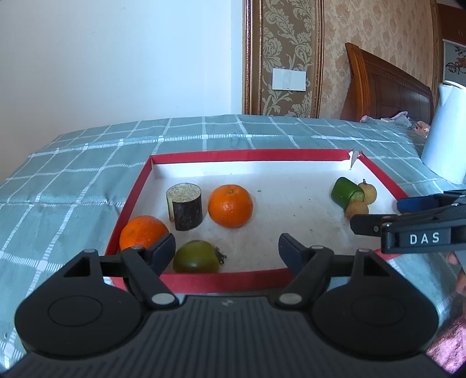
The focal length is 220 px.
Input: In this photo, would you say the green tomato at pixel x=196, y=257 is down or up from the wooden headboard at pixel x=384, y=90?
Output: down
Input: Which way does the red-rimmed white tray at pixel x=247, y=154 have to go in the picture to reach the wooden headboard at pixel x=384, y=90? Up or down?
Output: up
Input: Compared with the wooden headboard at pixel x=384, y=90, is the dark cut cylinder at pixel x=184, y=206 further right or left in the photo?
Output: left
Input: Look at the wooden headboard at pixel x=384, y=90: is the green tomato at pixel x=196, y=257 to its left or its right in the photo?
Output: left
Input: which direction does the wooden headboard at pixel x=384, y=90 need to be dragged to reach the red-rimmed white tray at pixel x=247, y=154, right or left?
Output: left
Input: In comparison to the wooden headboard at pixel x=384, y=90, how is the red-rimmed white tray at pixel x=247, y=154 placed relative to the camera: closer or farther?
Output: closer
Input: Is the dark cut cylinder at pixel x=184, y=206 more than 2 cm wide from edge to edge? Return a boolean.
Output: true
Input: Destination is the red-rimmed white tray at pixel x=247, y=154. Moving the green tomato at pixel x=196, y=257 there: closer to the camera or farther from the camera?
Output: farther
